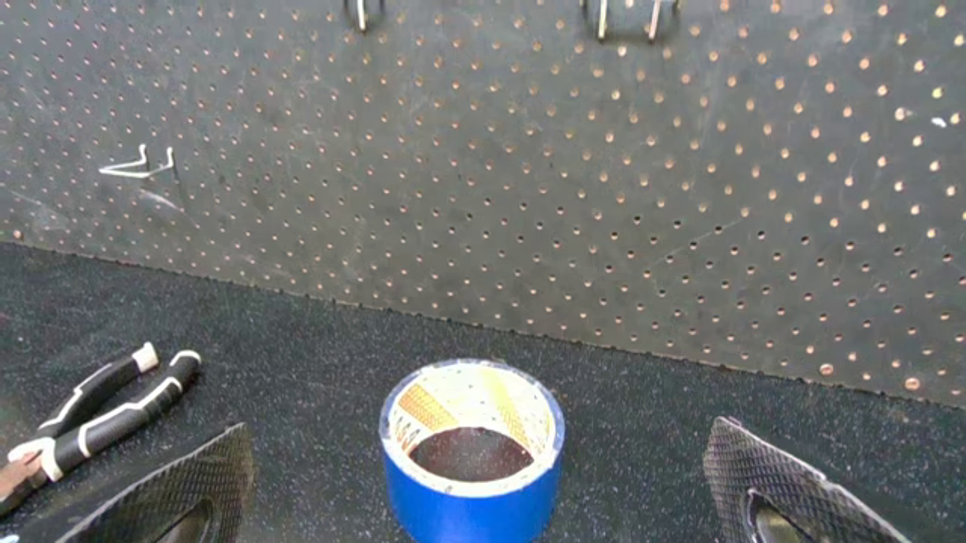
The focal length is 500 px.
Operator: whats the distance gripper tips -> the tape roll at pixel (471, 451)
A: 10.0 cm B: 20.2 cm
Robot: B
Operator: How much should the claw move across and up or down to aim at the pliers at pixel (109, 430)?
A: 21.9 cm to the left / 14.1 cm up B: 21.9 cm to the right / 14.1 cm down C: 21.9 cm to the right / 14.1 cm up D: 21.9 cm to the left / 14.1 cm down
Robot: D
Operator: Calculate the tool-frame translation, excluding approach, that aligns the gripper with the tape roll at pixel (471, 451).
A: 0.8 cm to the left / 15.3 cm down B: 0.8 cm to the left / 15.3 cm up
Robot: A
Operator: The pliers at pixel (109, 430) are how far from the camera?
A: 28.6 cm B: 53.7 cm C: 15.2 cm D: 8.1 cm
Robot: A
